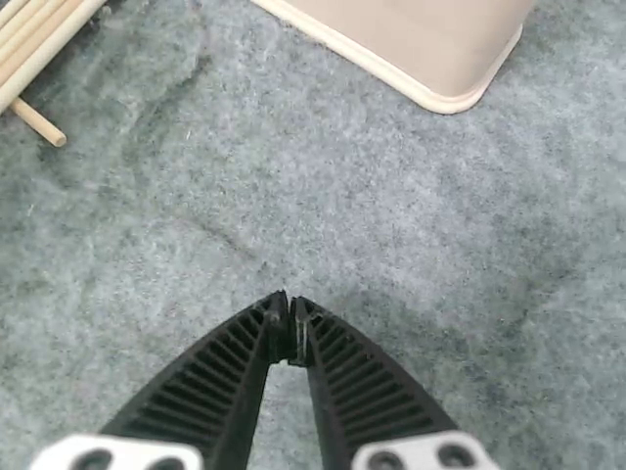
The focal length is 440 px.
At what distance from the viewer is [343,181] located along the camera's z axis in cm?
17.5

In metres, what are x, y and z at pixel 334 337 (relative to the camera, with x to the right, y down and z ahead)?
(0.003, 0.026, 0.113)

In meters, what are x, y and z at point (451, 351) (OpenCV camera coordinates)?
(0.046, 0.041, 0.157)

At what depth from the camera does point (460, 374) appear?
155 mm

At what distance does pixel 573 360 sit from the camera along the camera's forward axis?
159 mm

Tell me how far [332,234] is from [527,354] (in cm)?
8.3

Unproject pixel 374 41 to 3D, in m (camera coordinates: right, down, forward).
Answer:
(0.021, -0.079, 0.180)

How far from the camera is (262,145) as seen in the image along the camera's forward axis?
0.176 m

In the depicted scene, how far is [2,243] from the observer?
155 millimetres

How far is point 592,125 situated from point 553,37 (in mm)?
47

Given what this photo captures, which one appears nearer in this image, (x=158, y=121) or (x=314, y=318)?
(x=314, y=318)

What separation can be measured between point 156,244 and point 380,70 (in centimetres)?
11.4

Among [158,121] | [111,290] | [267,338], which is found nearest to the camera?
[267,338]

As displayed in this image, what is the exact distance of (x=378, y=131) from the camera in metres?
0.183

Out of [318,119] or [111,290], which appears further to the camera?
[318,119]

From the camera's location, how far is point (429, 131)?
0.185 metres

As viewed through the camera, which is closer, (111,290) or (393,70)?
(111,290)

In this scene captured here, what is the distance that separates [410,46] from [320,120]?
0.146 ft

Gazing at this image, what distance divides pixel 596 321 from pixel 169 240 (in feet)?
0.526

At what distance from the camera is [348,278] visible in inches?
6.43

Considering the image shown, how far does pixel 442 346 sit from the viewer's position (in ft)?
0.517

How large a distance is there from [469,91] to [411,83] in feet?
0.078

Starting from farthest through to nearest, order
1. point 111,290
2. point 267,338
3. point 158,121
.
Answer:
point 158,121
point 111,290
point 267,338
